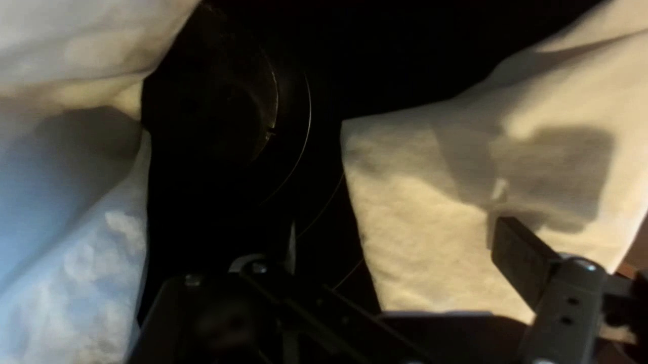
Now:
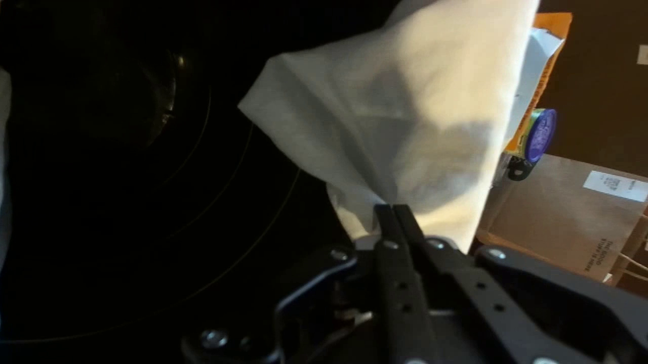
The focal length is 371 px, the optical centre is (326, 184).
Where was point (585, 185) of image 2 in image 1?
out of view
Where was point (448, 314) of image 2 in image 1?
on the gripper
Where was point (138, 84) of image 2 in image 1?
[247, 104]
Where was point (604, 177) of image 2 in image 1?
out of view
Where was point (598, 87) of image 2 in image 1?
out of view
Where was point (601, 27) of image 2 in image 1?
out of view
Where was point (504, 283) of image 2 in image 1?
on the gripper
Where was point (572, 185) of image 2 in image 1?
out of view
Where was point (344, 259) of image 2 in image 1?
on the gripper
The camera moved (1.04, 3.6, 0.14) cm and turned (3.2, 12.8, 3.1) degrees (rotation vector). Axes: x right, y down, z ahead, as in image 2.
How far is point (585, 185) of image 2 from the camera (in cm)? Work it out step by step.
Match in image 1: out of view, so can't triangulate
Estimated depth: about 68.8 cm
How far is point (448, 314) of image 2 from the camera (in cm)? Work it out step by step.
Match in image 1: it moves with the camera, so can't triangulate
Estimated depth: about 9.7 cm
